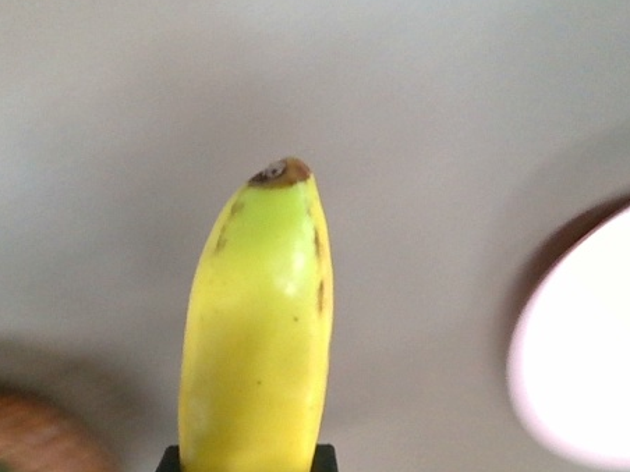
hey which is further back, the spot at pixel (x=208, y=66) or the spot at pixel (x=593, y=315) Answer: spot at pixel (x=593, y=315)
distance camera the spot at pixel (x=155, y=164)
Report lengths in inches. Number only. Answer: 12.3
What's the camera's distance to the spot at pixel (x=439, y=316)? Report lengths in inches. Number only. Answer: 13.8
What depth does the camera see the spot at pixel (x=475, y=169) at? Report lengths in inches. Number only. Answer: 12.6
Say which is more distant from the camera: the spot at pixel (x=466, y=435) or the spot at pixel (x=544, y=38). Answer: spot at pixel (x=466, y=435)
